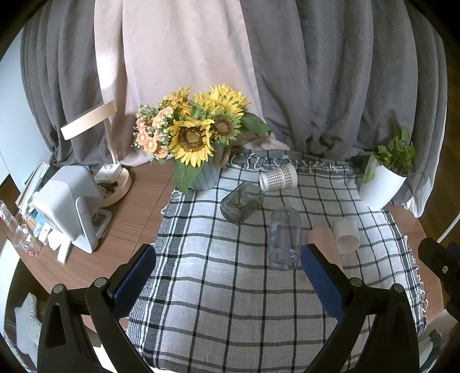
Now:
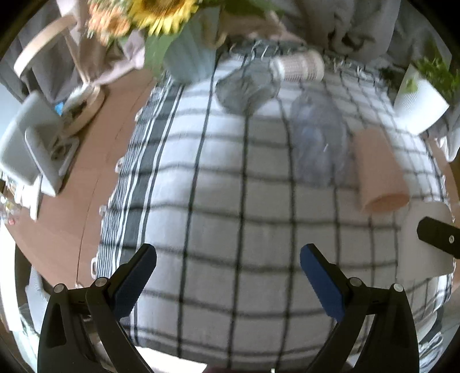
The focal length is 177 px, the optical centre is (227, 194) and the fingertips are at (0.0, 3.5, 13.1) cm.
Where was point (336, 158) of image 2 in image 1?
[295, 251]
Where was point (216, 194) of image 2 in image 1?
[219, 274]
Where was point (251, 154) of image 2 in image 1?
[241, 250]
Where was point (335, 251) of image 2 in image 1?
[293, 307]
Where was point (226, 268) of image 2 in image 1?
[223, 317]
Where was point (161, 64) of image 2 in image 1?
[188, 186]
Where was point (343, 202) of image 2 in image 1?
[300, 278]
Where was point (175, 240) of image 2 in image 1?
[192, 299]
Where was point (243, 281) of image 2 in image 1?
[233, 324]
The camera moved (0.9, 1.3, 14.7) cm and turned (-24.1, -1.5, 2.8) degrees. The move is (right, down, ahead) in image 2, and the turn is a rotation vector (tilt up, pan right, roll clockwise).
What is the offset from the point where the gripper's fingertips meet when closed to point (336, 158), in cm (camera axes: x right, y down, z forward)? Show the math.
Same point in image 1: (295, 251)
Lens distortion: too large to triangulate
Depth by eye ≈ 15.4 cm
Right of the camera ≈ 11.2 cm
Down from the camera ≈ -3.7 cm
Offset = (right, down, depth) - fingertips = (11.2, -3.7, 15.4) - (0.0, 3.5, 13.1) = (11.2, -7.2, 2.3) cm
Between the fingers? no
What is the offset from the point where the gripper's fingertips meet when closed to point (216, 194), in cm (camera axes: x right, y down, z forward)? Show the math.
Same point in image 1: (219, 274)
Lens distortion: too large to triangulate
Depth by eye ≈ 20.7 cm
Right of the camera ≈ -1.4 cm
Down from the camera ≈ -0.1 cm
Offset = (right, down, depth) - fingertips = (-1.4, -0.1, 20.7) - (0.0, 3.5, 13.1) = (-1.4, -3.6, 7.6) cm
Between the fingers? no
